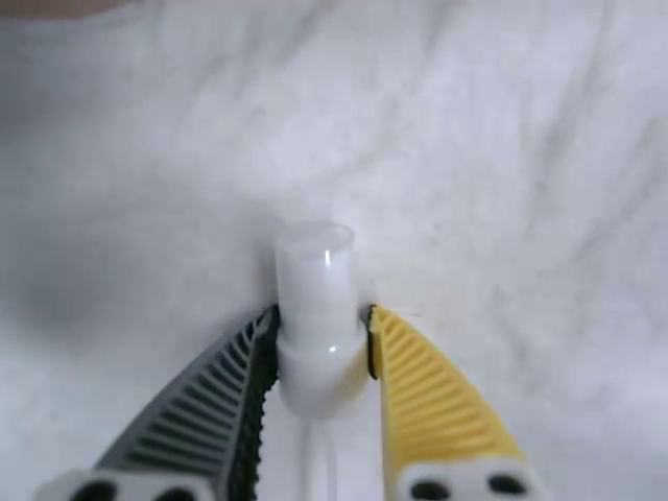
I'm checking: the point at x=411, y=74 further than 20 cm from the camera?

No

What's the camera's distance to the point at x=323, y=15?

11.7 cm

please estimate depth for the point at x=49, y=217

13.2 cm

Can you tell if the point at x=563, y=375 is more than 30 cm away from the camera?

No

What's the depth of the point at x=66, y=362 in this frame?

14.9 cm

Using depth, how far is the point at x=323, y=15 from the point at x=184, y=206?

6.2 cm

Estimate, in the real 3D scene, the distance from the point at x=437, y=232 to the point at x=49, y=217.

11.0 cm

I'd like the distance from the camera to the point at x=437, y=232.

13.9 cm

